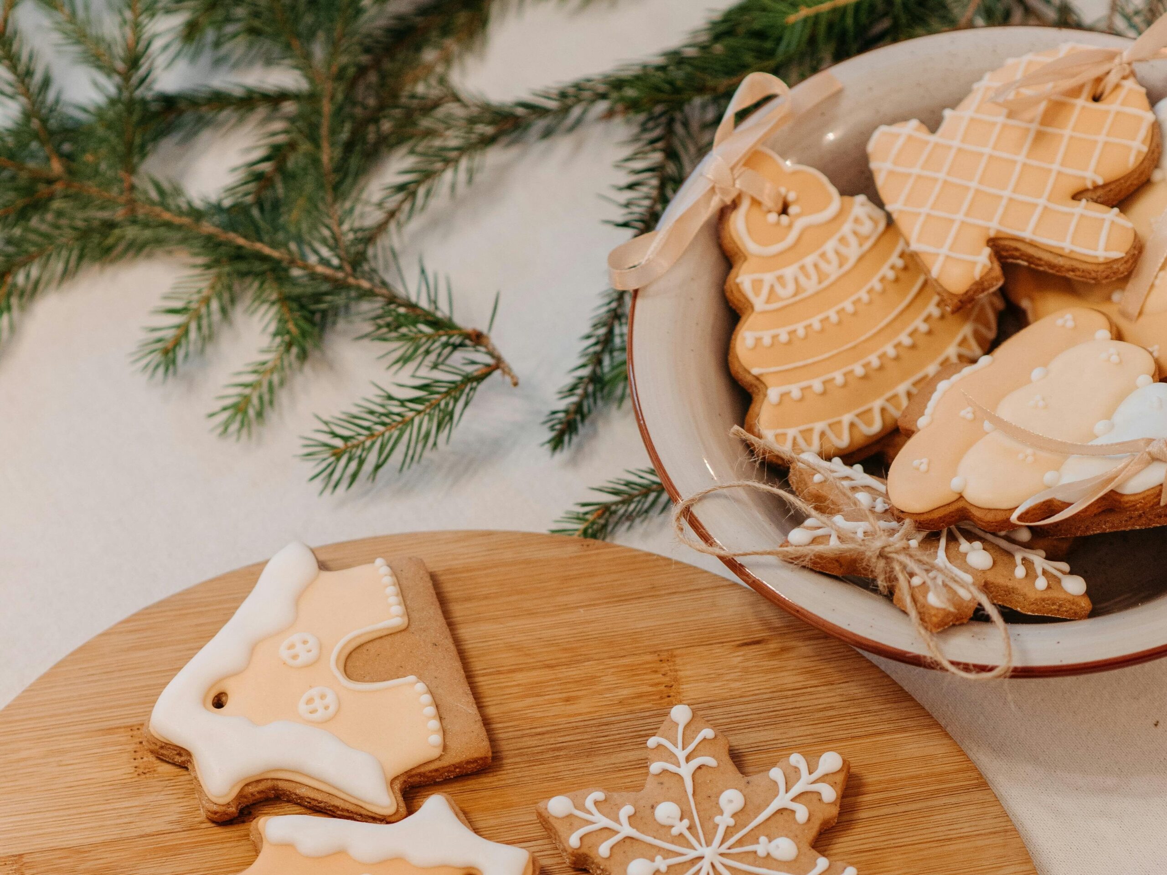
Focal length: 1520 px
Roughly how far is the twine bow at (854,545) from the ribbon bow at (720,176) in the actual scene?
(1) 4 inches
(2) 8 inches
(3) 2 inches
1
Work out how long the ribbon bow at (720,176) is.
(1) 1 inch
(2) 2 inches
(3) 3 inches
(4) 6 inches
3
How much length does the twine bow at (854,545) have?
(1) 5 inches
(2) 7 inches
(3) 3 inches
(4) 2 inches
3
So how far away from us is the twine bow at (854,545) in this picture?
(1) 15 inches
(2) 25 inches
1
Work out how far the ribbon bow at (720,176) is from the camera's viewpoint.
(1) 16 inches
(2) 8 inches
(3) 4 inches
1
